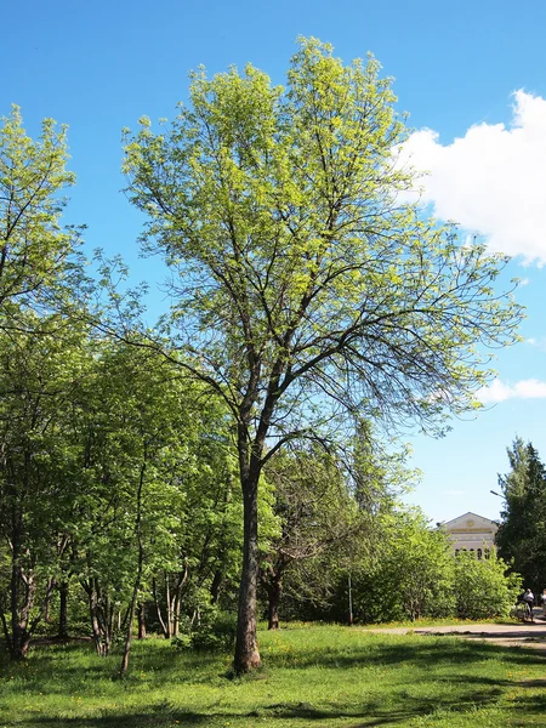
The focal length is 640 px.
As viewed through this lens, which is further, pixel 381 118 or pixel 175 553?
pixel 175 553

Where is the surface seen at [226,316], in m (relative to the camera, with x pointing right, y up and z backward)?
(-1.14, 1.17, -15.48)

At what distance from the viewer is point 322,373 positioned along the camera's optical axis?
1581 centimetres

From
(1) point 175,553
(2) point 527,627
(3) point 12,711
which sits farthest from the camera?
(2) point 527,627

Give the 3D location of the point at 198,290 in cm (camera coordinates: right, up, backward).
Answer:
(-182, 179, -1551)

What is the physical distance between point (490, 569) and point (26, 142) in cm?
3494

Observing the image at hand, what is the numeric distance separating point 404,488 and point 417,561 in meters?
18.7

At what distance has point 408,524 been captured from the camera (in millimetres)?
37125

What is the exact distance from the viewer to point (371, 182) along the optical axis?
50.3ft

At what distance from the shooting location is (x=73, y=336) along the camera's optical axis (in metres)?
15.5

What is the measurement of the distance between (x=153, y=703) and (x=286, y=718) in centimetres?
342

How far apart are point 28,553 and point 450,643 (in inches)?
490

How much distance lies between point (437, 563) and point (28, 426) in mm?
25190

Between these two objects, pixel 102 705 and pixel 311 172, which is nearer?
pixel 102 705

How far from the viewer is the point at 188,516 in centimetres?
2164

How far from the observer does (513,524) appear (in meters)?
60.3

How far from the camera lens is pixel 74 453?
18453mm

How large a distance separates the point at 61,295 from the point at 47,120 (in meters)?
4.29

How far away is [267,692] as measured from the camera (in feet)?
40.9

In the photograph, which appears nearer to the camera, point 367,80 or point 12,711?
point 12,711

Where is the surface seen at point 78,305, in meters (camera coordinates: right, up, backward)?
(-4.61, 1.39, -15.07)

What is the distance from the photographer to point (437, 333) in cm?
1409

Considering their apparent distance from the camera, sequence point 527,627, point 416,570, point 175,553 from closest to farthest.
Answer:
point 175,553
point 527,627
point 416,570
